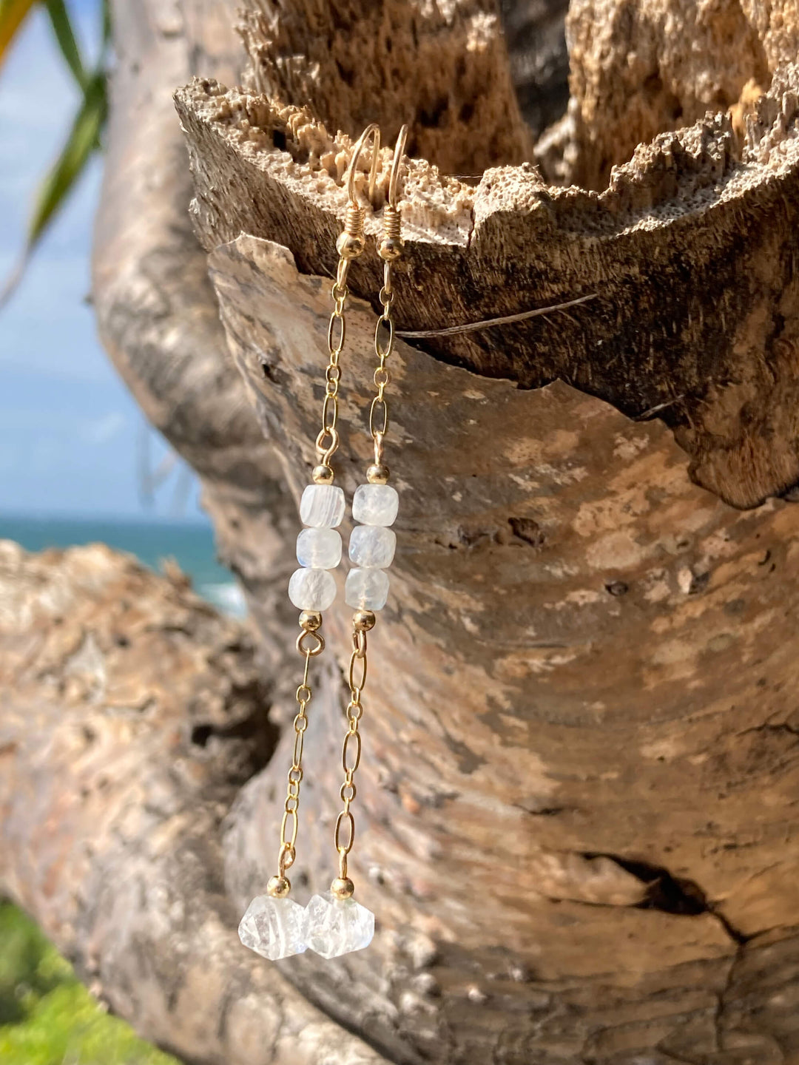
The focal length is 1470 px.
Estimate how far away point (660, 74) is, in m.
0.180
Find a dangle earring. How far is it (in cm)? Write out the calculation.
Pixel: (315, 590)
Edge pixels: (271, 954), (373, 123)
Span in the image = √((373 - 271)² + (954 - 123)²) = 837 px
Real span ≈ 9.3 cm
Depth = focal length × real span / span in the image = 1470 × 9.3 / 837 = 16.3 cm
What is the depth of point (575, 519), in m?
0.152
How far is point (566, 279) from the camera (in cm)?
14.0
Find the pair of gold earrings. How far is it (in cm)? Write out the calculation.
Pixel: (360, 590)
Edge pixels: (302, 948), (373, 123)
Span in the image = √((373 - 302)² + (948 - 123)²) = 828 px
Real span ≈ 9.2 cm
Depth = focal length × real span / span in the image = 1470 × 9.2 / 828 = 16.3 cm
